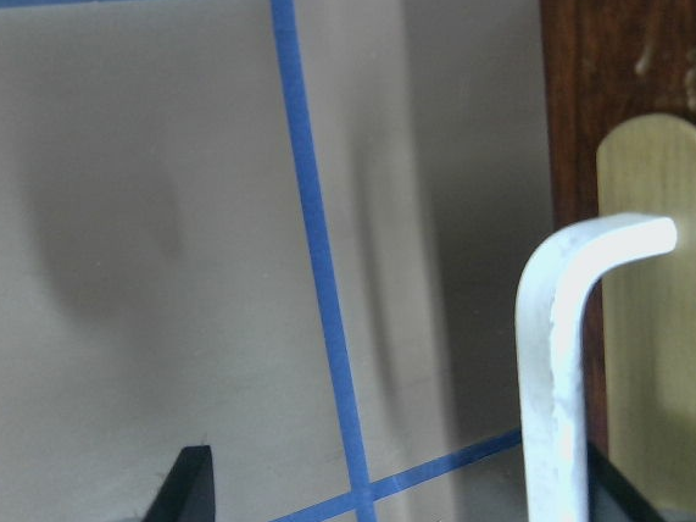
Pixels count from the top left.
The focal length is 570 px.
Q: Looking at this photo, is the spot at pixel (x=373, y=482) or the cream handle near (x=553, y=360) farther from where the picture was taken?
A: spot at pixel (x=373, y=482)
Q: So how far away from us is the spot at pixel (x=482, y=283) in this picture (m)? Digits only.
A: 0.29
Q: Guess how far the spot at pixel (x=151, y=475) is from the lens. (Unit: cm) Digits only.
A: 24
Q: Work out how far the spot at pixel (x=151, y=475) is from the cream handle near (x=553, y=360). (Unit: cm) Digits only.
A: 19
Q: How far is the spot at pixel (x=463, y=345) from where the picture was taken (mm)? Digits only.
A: 291
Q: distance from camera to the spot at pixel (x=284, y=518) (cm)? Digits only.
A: 27
